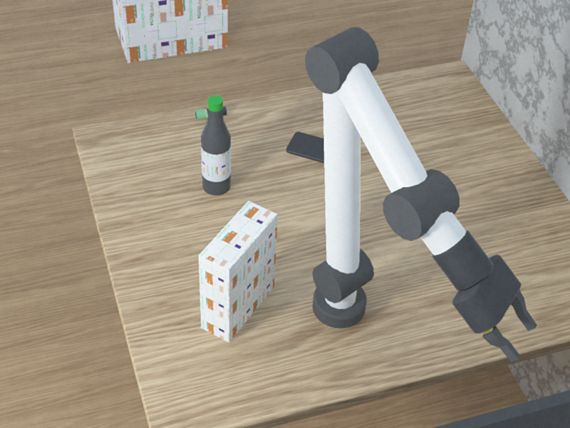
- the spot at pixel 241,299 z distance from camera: 167 cm
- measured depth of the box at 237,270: 160 cm
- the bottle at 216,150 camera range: 188 cm
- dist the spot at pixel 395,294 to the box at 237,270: 36 cm
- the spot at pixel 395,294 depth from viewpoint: 180 cm
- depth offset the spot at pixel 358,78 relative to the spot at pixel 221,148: -50 cm
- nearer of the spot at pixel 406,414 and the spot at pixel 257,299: the spot at pixel 257,299
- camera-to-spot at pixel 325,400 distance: 163 cm
